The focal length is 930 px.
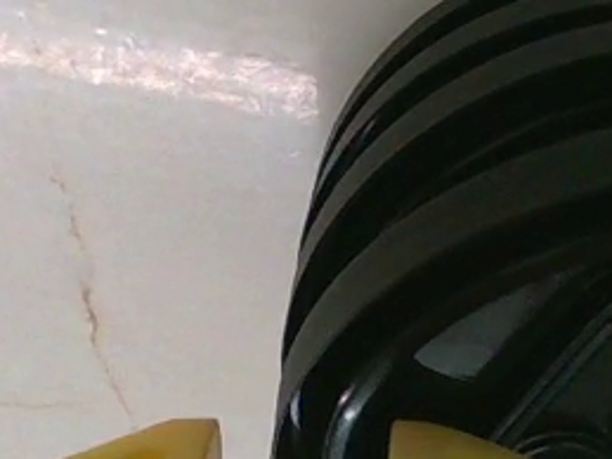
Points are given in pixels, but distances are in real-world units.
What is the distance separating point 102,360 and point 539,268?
119 millimetres

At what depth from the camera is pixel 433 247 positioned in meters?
0.085

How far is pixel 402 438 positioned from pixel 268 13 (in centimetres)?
7.4

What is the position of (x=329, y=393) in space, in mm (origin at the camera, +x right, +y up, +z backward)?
(2, -15, -90)

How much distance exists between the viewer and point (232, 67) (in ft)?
0.475

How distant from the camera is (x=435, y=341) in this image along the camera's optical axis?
0.318ft

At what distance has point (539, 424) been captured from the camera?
0.349 feet

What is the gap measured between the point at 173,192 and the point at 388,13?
0.159 ft

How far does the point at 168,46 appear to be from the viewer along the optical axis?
14.3cm

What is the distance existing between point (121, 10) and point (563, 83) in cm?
7.3

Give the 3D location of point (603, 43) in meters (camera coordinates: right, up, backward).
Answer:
(0.031, 0.019, -0.095)

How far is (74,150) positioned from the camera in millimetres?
155

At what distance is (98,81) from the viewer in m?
0.148

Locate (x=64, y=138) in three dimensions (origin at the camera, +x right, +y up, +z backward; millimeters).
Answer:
(-40, 15, -154)

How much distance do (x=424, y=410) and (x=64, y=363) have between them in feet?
0.341

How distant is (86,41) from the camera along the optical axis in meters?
0.143

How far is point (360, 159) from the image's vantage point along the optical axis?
11.0cm
